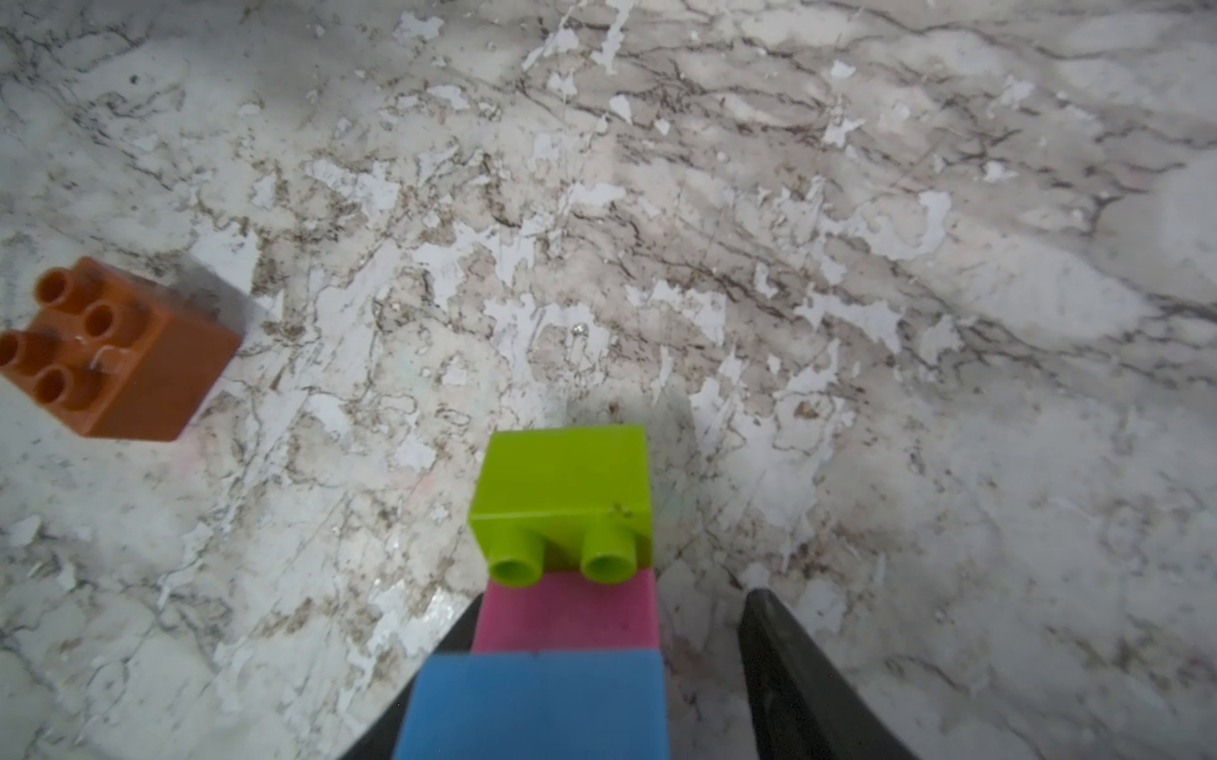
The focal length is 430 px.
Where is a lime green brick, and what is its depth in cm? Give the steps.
Pixel: (560, 513)
Endpoints: (470, 510), (650, 502)
Span in pixels = √((650 − 470)² + (510 − 502)²) = 180 px
Real span ≈ 3.0 cm
Distance = focal length × real span / span in pixels = 430 × 3.0 / 180 = 7.2 cm
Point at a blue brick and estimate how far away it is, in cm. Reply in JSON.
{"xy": [509, 692], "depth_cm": 5.4}
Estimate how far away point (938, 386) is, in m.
0.107
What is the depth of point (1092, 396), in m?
0.105
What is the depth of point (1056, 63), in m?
0.122
